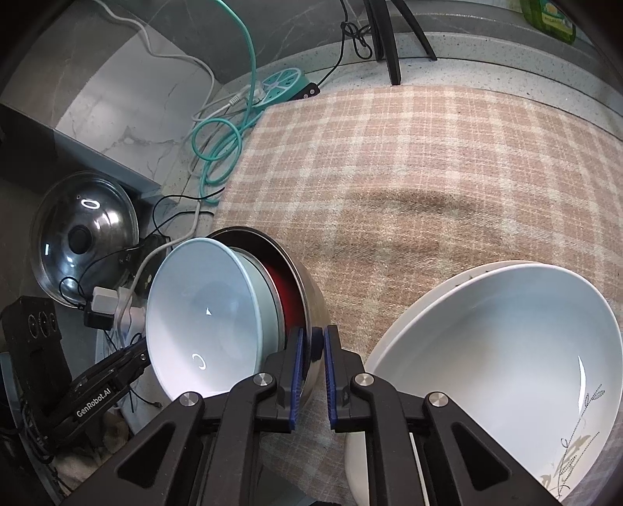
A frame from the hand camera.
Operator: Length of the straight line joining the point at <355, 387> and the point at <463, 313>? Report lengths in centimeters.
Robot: Roughly 6.7 cm
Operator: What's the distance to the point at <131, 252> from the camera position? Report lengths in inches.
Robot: Roughly 16.3 in
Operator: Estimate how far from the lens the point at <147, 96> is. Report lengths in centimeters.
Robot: Roughly 28.9 cm
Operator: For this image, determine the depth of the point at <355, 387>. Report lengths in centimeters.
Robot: Roughly 7.6 cm
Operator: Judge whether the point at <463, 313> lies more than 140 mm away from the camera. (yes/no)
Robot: No
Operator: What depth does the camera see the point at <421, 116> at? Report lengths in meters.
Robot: Roughly 0.186 m
